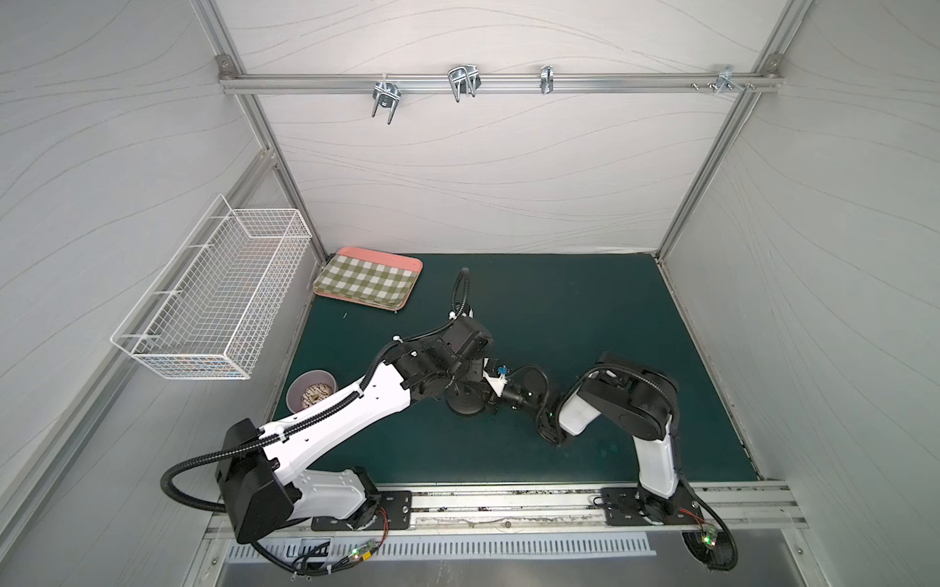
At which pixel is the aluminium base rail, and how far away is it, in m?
(435, 509), 0.767 m
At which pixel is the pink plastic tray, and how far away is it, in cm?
(367, 256), 123.2 cm
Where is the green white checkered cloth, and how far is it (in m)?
(356, 280), 1.162 m
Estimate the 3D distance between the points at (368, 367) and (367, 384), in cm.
2.5
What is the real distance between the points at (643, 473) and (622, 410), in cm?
21.3
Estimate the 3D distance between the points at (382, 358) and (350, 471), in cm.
28.3
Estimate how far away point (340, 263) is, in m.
1.204
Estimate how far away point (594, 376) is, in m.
0.602
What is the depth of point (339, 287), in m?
1.137
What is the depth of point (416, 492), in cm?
78.4
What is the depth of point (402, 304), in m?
1.097
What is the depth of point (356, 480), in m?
0.657
